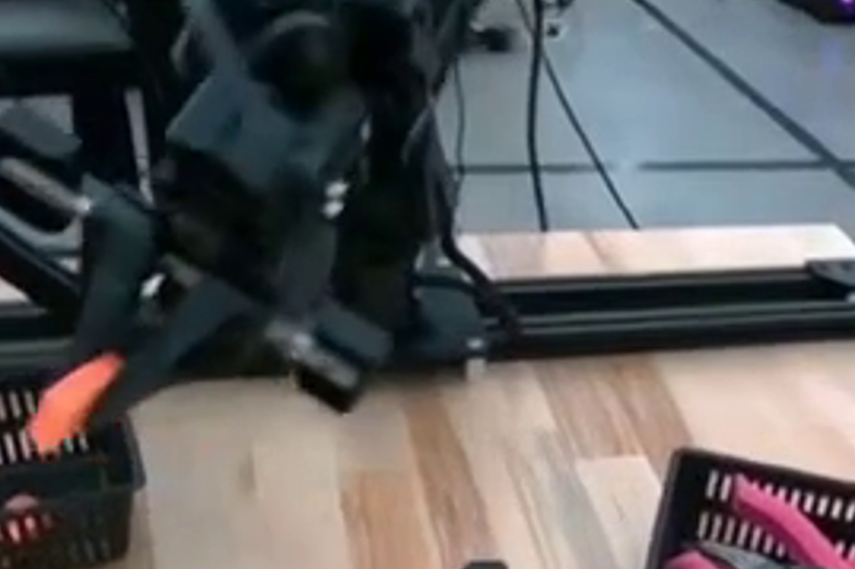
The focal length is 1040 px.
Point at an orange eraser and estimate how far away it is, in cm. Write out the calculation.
Position in the image: (71, 398)
Edges: (32, 442), (117, 357)
Size in pixels = √((117 - 32)² + (442 - 357)²) = 120 px
Actual size ≈ 4.5 cm
Depth = focal length · actual size / size in pixels = 1040 · 4.5 / 120 = 39.0 cm
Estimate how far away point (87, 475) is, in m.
0.527
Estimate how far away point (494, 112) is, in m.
3.537
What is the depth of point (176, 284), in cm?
43.0
